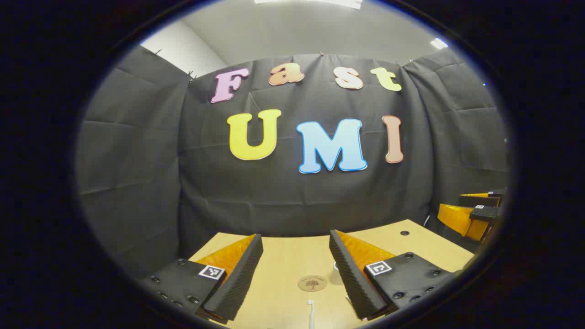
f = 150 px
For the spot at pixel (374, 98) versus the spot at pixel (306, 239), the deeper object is the spot at pixel (374, 98).
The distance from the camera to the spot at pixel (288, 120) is 92.7 centimeters.
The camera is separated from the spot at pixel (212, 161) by 94.5 centimeters.
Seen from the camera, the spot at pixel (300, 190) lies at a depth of 90.4 centimeters.
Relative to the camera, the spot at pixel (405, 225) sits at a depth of 68.4 centimeters.
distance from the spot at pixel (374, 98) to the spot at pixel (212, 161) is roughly 133.4 centimeters
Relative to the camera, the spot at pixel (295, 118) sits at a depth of 92.5 centimeters.
